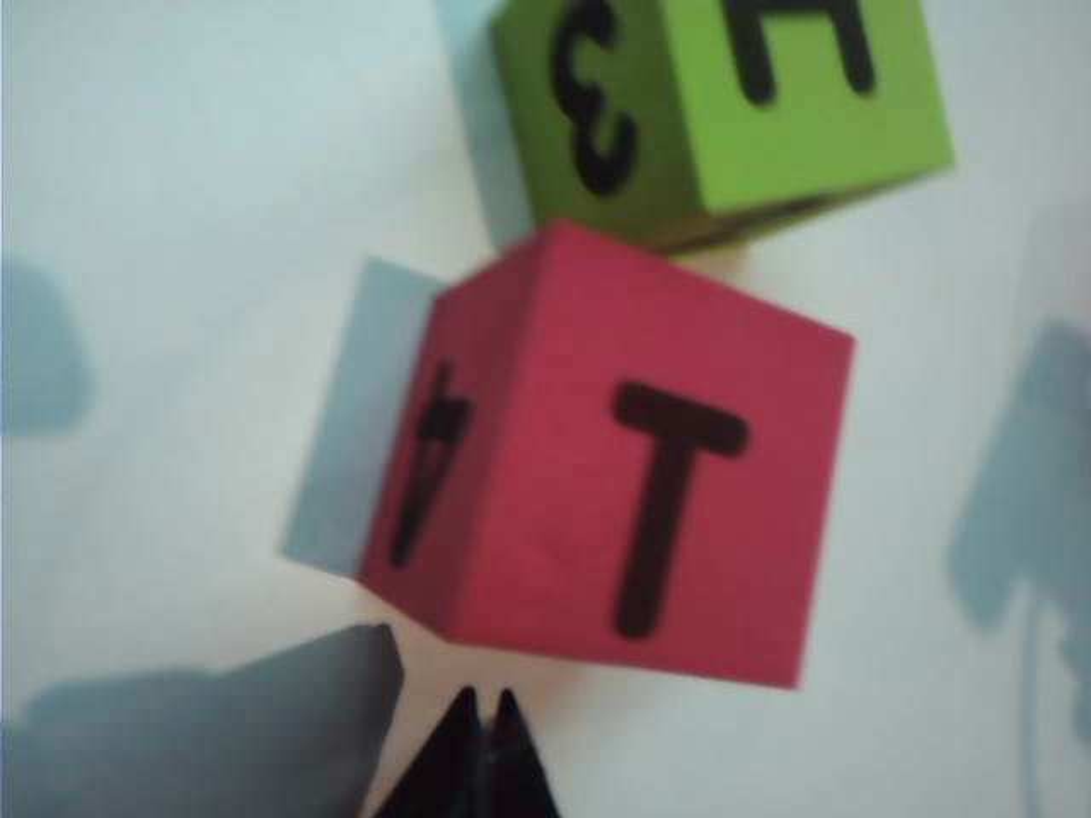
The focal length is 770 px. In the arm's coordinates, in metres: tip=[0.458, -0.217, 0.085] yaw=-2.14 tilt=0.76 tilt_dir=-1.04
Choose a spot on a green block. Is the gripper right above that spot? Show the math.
Green block: at (679, 123)
Where the gripper would land: (413, 669)
Offset right in the picture ≈ 0.021 m
Offset up in the picture ≈ 0.079 m
Picture right, in the arm's axes = (cos(yaw), sin(yaw)) = (cos(-2.14), sin(-2.14)) = (-0.539, -0.842)
Picture up, in the arm's axes = (-sin(yaw), cos(yaw)) = (0.842, -0.539)
Move = offset right × picture right + offset up × picture up = 0.021 × (-0.539, -0.842) + 0.079 × (0.842, -0.539) = (0.055, -0.060) m
New position = tip + move = (0.458, -0.217) + (0.055, -0.060) = (0.513, -0.277) m
Distance to move = √(0.055² + (-0.060)²) = 0.081 m
Lined up (within 0.02 m)? 0.081 ≥ 0.02, so no
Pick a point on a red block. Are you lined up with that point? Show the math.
Red block: at (604, 495)
Where the gripper would land: (413, 669)
Offset right in the picture ≈ 0.010 m
Offset up in the picture ≈ 0.028 m
Picture right, in the arm's axes = (cos(yaw), sin(yaw)) = (cos(-2.14), sin(-2.14)) = (-0.539, -0.842)
Picture up, in the arm's axes = (-sin(yaw), cos(yaw)) = (0.842, -0.539)
Move = offset right × picture right + offset up × picture up = 0.010 × (-0.539, -0.842) + 0.028 × (0.842, -0.539) = (0.018, -0.024) m
New position = tip + move = (0.458, -0.217) + (0.018, -0.024) = (0.476, -0.241) m
Distance to move = √(0.018² + (-0.024)²) = 0.030 m
Lined up (within 0.02 m)? 0.030 ≥ 0.02, so no
